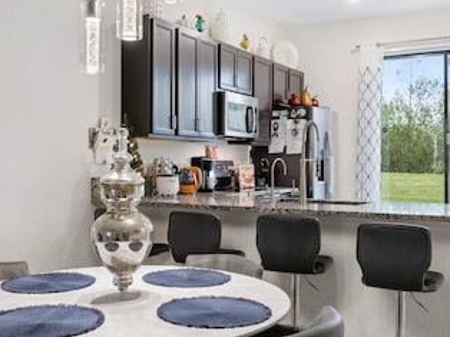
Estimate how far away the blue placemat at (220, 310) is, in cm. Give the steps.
Opposite edges: (156, 312), (271, 312)
Physical span ≈ 37.1 cm
Span in pixels = 271 − 156 = 115 px
Focal length ≈ 560 px
Distance = focal length × physical span / span in pixels = 560 × 37.1 / 115 = 180.7 cm
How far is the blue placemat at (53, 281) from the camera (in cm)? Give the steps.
Opposite edges: (1, 286), (95, 279)
Physical span ≈ 37.5 cm
Span in pixels = √((95 − 1)² + (286 − 279)²) = 94 px
Distance = focal length × physical span / span in pixels = 560 × 37.5 / 94 = 223.4 cm
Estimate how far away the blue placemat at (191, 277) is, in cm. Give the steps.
Opposite edges: (142, 277), (230, 277)
Physical span ≈ 37.0 cm
Span in pixels = 230 − 142 = 88 px
Distance = focal length × physical span / span in pixels = 560 × 37.0 / 88 = 235.5 cm
